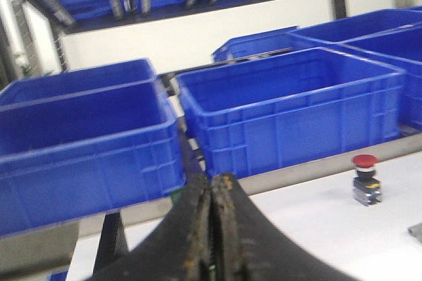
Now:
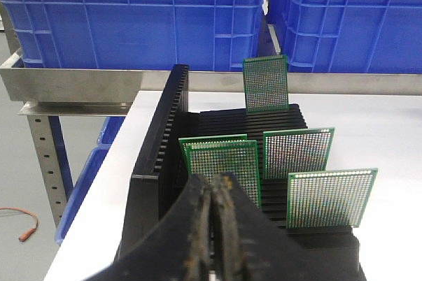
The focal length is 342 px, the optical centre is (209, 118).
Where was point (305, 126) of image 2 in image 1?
hidden
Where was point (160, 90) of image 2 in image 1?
[98, 236]
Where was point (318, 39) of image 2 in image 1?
[231, 151]
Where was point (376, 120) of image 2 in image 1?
[299, 211]
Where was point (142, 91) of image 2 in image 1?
[80, 240]
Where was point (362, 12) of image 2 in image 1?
[259, 122]
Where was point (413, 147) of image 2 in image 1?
[333, 231]
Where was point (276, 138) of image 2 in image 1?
hidden
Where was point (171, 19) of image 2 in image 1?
[97, 167]
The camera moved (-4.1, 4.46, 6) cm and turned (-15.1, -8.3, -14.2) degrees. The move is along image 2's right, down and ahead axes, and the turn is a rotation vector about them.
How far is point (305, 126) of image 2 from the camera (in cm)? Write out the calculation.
Match in image 1: hidden, so can't triangulate
Depth by eye ≈ 43.6 cm
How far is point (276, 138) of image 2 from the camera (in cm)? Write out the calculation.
Match in image 1: hidden, so can't triangulate
Depth by eye ≈ 30.5 cm
